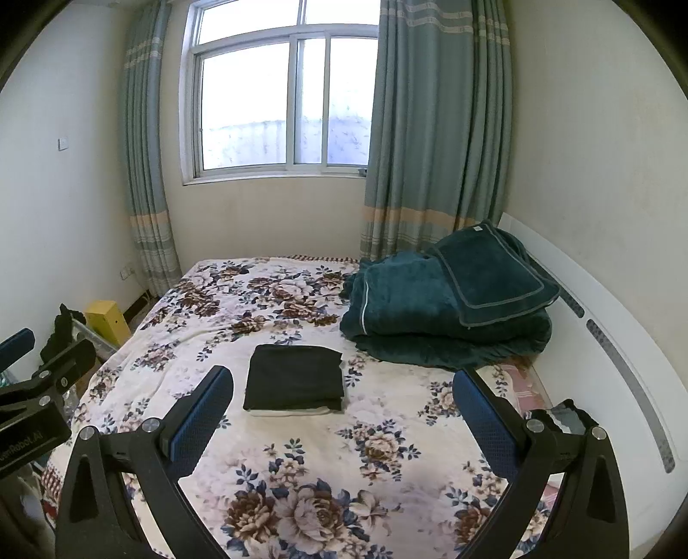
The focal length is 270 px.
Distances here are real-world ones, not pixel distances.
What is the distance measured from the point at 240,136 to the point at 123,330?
1.610m

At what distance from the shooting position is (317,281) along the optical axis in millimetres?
1416

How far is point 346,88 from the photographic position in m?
1.443

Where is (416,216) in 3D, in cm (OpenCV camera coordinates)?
(46.4, -46.7, 162.3)

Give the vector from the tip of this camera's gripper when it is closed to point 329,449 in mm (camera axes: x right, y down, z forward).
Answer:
(-45, 452, 577)

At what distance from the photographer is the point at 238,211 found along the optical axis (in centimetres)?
171.9

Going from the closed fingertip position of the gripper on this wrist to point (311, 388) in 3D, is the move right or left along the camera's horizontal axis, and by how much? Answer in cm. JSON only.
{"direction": "left", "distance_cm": 10.9}

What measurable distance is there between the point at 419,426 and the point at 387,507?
303 millimetres

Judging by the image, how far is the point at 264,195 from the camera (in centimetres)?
165.8

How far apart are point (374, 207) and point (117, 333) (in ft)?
6.297

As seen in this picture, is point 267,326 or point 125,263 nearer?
point 267,326

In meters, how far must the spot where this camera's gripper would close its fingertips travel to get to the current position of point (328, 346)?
0.946

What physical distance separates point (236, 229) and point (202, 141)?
30.67 inches

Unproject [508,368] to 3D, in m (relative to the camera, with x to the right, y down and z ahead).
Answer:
(0.710, 0.342, 0.956)

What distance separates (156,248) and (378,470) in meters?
2.134

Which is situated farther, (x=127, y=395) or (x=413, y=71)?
(x=413, y=71)

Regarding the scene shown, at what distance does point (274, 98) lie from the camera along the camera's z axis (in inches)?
57.14

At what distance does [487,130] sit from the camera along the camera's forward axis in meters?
1.248

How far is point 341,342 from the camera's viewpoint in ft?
3.519

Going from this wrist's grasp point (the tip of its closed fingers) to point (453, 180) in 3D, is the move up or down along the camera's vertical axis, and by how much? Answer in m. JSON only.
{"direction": "up", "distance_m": 0.715}

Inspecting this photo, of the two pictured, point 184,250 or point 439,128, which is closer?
point 439,128

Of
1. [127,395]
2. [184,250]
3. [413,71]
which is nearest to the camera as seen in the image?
[127,395]

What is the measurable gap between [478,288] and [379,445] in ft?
2.138

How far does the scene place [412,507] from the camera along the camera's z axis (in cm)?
54.7

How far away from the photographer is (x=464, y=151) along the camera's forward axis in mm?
1343

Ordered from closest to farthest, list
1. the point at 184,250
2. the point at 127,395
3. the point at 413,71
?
the point at 127,395 < the point at 413,71 < the point at 184,250

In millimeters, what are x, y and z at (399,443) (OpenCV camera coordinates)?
(174, 488, 729)
